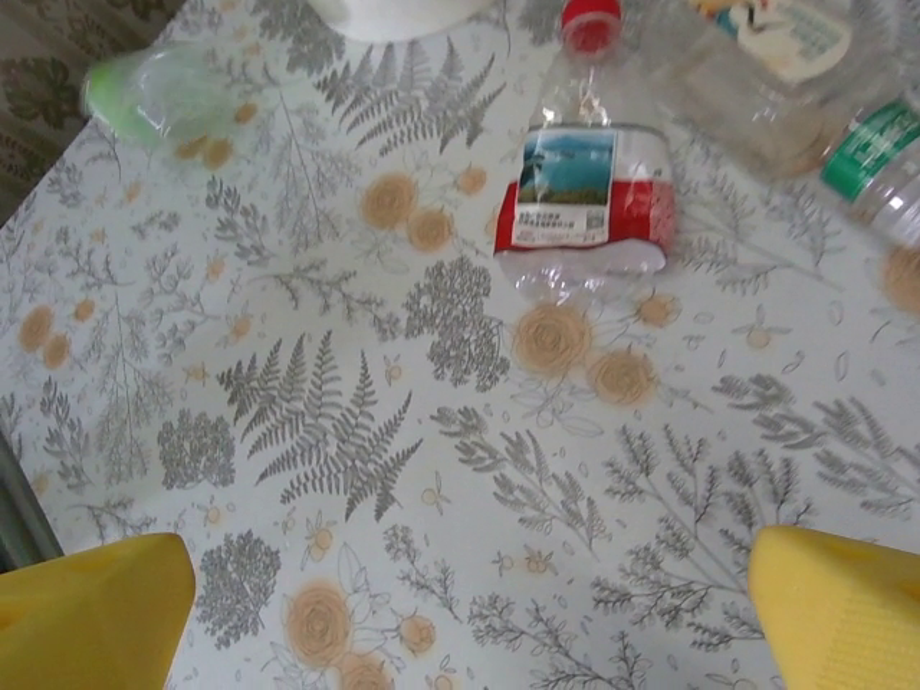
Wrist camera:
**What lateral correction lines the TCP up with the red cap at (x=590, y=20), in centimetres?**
I'd say 6.8 cm right.

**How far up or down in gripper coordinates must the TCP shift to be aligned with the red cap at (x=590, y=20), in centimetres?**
Move the gripper 10.3 cm up.

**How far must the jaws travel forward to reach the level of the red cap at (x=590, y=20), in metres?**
The red cap at (x=590, y=20) is 0.273 m ahead.

